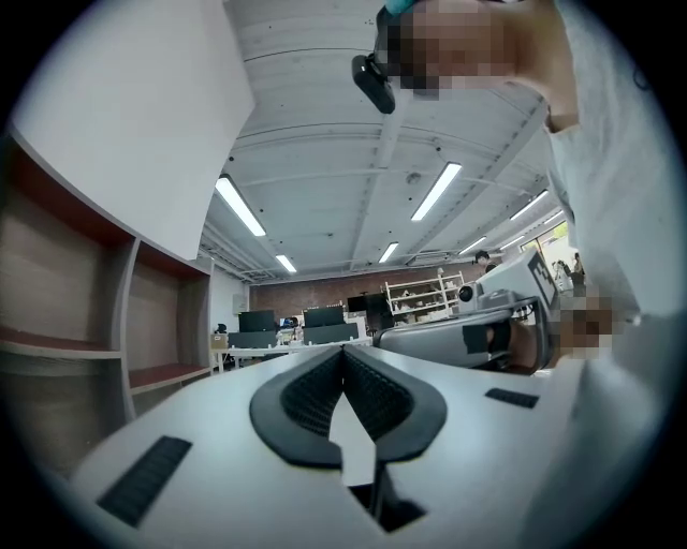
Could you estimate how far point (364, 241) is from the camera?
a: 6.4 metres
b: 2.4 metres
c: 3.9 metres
c

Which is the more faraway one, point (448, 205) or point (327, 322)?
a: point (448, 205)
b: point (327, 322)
a

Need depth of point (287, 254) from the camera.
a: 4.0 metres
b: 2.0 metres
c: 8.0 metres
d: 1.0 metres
a

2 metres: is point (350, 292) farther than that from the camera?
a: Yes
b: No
a

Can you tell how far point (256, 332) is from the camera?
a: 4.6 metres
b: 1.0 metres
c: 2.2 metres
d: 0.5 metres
c

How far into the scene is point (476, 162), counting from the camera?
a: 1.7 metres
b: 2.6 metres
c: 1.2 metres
a

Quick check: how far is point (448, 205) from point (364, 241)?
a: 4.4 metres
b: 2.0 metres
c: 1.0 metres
b

